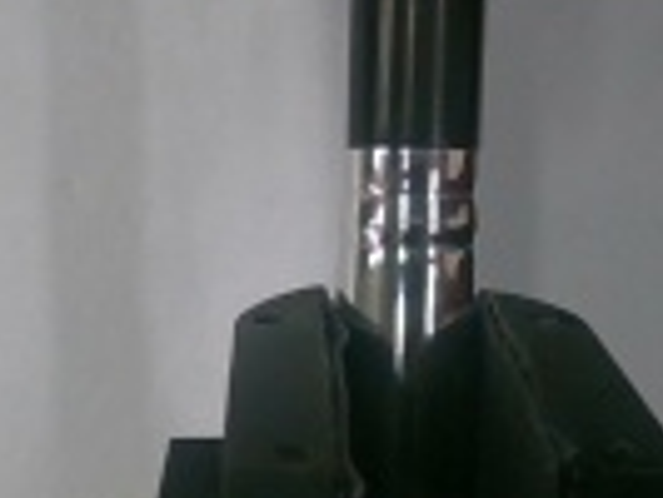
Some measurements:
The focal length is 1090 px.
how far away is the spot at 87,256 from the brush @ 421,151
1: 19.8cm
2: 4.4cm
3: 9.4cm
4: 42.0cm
3
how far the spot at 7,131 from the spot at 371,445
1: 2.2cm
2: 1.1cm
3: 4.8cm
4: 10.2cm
4
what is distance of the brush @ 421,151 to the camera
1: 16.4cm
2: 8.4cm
2
